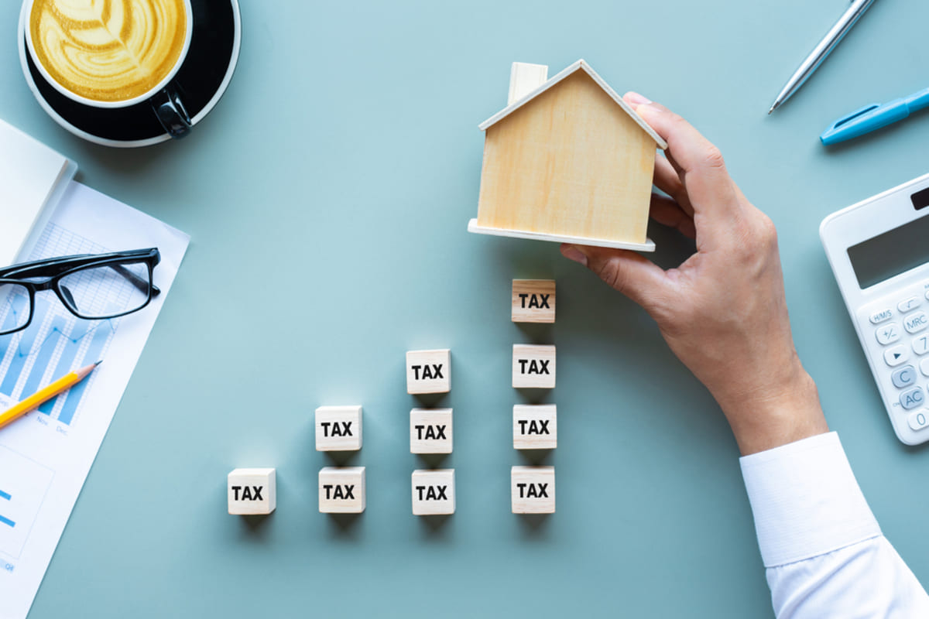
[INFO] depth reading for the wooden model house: 13.9 inches
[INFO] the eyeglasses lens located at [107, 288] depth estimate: 16.4 inches
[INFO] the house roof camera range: 13.2 inches
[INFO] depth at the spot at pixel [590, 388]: 16.7 inches
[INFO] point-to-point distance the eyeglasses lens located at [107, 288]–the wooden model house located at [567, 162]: 10.6 inches
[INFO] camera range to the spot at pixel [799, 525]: 15.1 inches
